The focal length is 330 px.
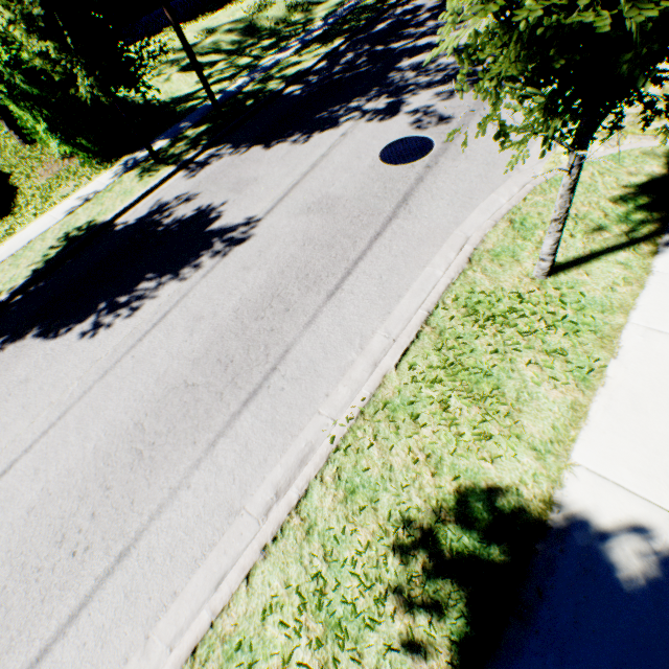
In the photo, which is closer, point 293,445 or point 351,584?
point 351,584

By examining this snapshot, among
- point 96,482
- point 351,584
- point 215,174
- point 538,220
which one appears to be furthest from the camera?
point 215,174

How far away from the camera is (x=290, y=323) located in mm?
5141

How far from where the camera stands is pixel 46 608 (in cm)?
368

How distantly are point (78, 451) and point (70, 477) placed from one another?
0.36 m

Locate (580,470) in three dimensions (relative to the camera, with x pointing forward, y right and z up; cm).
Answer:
(302, 222, -123)

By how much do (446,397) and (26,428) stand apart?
645cm

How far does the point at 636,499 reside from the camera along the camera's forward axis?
9.20 feet

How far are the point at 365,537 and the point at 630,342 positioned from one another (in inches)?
134

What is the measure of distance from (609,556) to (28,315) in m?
10.4

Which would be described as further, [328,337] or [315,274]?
[315,274]

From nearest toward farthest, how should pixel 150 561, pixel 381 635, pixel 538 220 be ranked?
pixel 381 635
pixel 150 561
pixel 538 220

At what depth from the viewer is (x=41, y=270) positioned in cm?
825

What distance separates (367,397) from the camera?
13.0 ft

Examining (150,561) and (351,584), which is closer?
(351,584)

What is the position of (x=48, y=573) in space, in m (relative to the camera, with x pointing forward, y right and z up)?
(3.90, -3.34, -2.79)

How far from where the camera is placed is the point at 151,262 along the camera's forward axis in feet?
23.8

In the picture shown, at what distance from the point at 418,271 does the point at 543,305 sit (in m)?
1.73

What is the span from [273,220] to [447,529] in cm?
612

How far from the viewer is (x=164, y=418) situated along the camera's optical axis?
4738mm

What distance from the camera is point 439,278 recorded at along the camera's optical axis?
4871 mm

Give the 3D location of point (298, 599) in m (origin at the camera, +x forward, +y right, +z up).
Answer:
(3.03, -0.33, -2.40)

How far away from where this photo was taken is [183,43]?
953 centimetres
